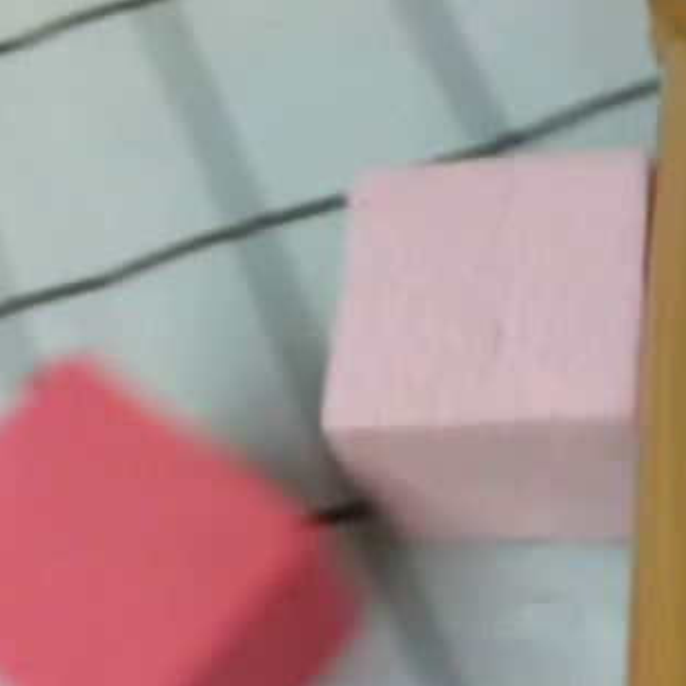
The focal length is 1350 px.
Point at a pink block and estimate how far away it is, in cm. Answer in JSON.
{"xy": [482, 384], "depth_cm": 15.3}
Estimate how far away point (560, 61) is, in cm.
21.4
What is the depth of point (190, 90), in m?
0.216
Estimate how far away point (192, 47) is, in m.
0.219
